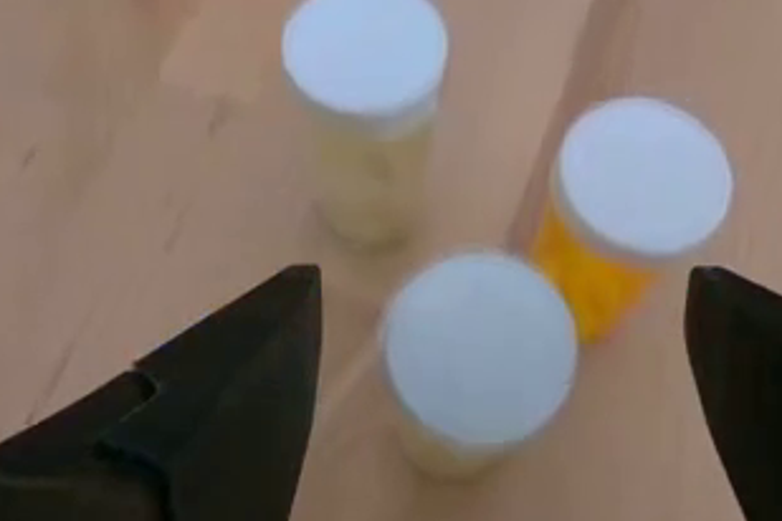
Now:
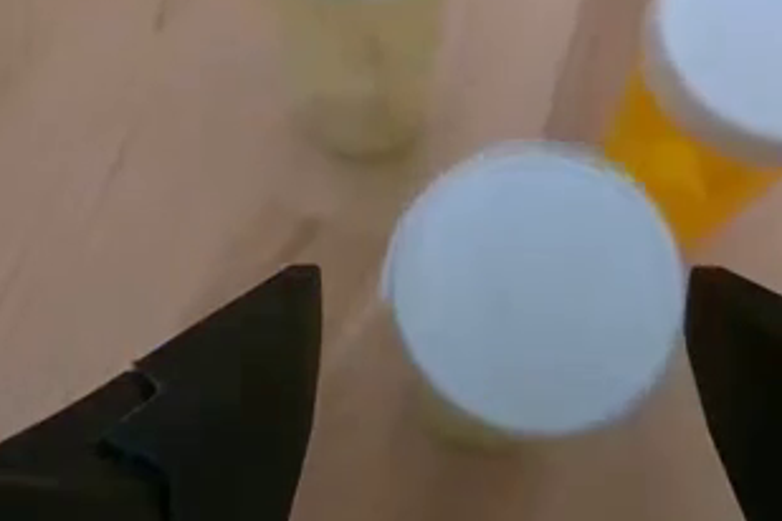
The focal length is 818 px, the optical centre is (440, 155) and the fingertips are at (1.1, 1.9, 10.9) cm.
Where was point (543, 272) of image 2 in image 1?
[489, 336]
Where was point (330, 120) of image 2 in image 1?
[345, 216]
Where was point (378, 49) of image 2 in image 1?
[385, 171]
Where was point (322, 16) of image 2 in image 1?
[346, 148]
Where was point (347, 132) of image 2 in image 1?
[358, 226]
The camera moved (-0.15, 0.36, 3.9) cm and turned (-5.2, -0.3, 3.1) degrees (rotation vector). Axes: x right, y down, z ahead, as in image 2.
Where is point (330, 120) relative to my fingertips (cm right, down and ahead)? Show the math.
Match in image 1: (345, 216)
Lens distortion: small
Corrected for the turn = (345, 216) rotated by (5.2, 0.3, -3.1) degrees = (351, 147)
Shift in y = 147 - 120 = 27 px
Pixels from centre = 147 - 155 = -8 px
Depth = (focal length * move down - pixels from centre * move ahead) / shift = (818 * 0.36 - (-8) * 3.9) / 27 = (294.48 - (-31.2)) / 27 = 325.68 / 27 = 12.1 cm
Right of the camera = (x - centre x) * depth / focal length = (330 - 440) * 12.1 / 818 = -1.6 cm
Down from the camera = (y - centre y) * depth / focal length = (120 - 155) * 12.1 / 818 = -0.5 cm
Offset = (right, down, depth) - fingertips = (-1.6, -0.5, 12.1) - (1.1, 1.9, 10.9) = (-2.7, -2.4, 1.2) cm
Between the fingers? no
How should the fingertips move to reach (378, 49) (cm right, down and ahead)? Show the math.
Match in image 1: (385, 171)
Lens distortion: small
Corrected for the turn = (385, 171) rotated by (5.2, 0.3, -3.1) degrees = (388, 100)
Shift in y = 100 - 49 = 51 px
Pixels from centre = 100 - 155 = -55 px
Depth = (focal length * move down - pixels from centre * move ahead) / shift = (818 * 0.36 - (-55) * 3.9) / 51 = (294.48 - (-214.5)) / 51 = 508.98 / 51 = 10.0 cm
Right of the camera = (x - centre x) * depth / focal length = (378 - 440) * 10.0 / 818 = -0.8 cm
Down from the camera = (y - centre y) * depth / focal length = (49 - 155) * 10.0 / 818 = -1.3 cm
Offset = (right, down, depth) - fingertips = (-0.8, -1.3, 10.0) - (1.1, 1.9, 10.9) = (-1.9, -3.2, -0.9) cm
Between the fingers? no
